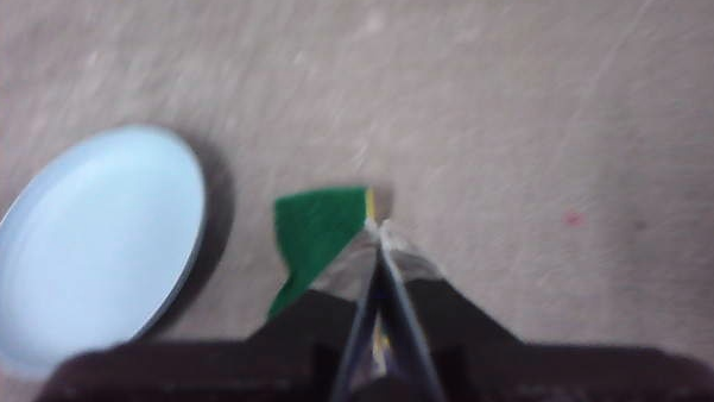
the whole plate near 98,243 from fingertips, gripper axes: Left: 22.5 cm, down: 16.4 cm, forward: 25.5 cm
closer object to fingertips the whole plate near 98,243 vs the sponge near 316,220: The sponge
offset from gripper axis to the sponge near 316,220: Left: 4.1 cm, down: 10.5 cm
